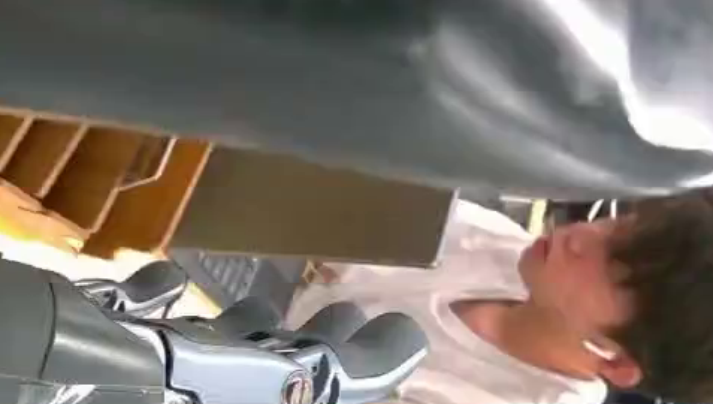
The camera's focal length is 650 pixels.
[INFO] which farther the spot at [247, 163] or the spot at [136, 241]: The spot at [247, 163].
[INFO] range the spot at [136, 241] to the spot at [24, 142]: 74 mm.
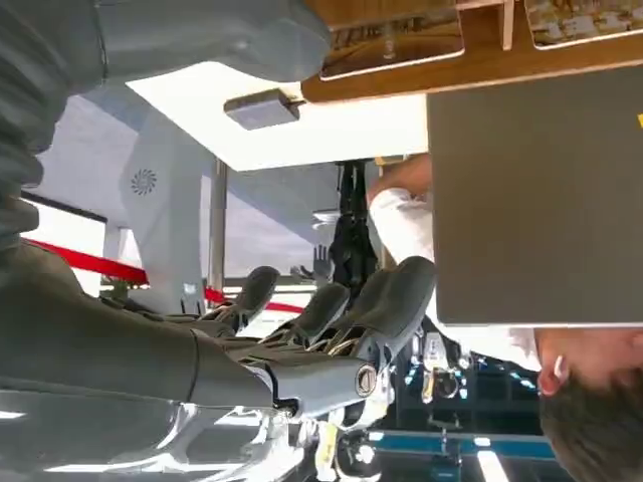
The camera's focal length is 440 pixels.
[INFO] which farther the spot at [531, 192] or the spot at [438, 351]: The spot at [438, 351].
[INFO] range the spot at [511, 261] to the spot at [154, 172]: 1361 mm.
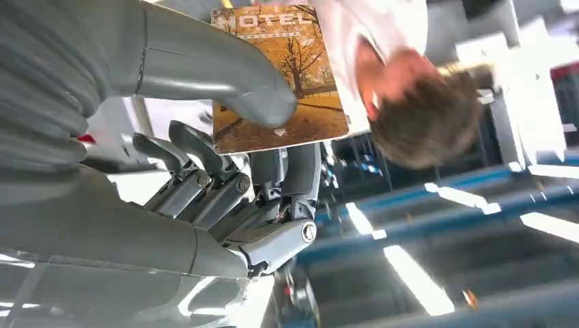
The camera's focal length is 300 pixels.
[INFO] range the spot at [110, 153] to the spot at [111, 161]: 43 mm.
